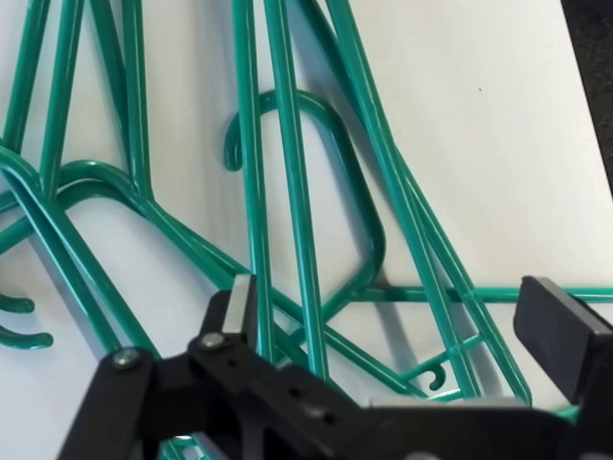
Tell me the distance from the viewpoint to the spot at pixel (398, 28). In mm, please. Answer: 225
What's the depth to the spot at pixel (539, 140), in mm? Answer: 241
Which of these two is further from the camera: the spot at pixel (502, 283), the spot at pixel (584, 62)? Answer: spot at pixel (584, 62)
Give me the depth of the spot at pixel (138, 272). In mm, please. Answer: 250
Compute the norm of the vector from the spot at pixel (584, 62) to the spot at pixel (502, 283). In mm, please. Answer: 901
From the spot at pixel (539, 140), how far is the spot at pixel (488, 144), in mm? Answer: 25
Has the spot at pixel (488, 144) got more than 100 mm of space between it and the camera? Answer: yes
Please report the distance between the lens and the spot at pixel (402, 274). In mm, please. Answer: 257
